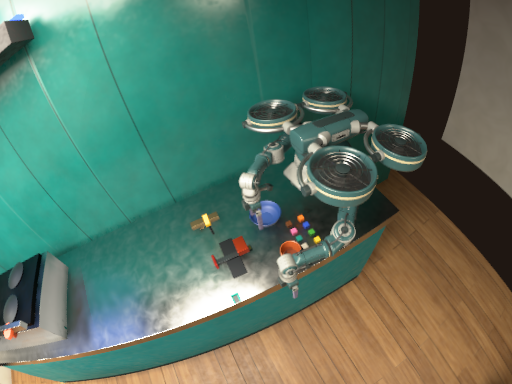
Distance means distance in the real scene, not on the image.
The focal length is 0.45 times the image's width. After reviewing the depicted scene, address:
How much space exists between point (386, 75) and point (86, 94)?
6.442ft

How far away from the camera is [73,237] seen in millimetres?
1187

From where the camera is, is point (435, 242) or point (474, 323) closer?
point (474, 323)

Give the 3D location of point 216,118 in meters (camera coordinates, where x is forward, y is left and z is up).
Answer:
(1.166, 0.210, 0.390)

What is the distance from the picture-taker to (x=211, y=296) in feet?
3.051

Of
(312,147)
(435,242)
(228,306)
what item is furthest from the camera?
(435,242)

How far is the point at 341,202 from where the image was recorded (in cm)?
65.6

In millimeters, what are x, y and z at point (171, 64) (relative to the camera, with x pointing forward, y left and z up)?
(885, 384, 580)

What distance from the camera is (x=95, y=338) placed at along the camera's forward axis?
79.0 cm

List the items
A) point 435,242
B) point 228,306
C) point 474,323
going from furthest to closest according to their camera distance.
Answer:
point 435,242
point 474,323
point 228,306

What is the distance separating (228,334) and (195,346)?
24.6 centimetres

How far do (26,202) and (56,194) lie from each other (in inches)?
9.63

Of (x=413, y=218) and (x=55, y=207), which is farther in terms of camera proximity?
(x=413, y=218)

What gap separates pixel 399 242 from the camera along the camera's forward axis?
190.2cm

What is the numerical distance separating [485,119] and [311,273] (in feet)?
10.999

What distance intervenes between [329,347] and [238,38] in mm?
2083

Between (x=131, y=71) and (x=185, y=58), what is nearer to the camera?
(x=131, y=71)

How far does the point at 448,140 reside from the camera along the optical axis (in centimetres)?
273.3

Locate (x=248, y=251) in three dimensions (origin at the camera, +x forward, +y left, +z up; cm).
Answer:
(100.3, 3.4, -26.6)

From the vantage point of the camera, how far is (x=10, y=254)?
963mm

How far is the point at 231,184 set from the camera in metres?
1.403

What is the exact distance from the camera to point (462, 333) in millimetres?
1129

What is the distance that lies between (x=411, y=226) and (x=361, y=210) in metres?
1.388
